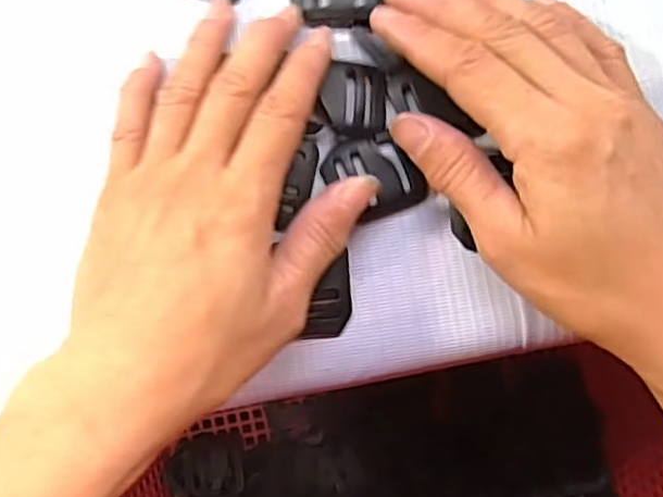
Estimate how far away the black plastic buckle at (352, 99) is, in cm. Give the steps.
Edges: (352, 62), (352, 136)
Physical span ≈ 2.8 cm
Span in pixels = 136 - 62 = 74 px
Focal length ≈ 680 px
Depth = focal length * physical span / span in pixels = 680 * 2.8 / 74 = 25.7 cm
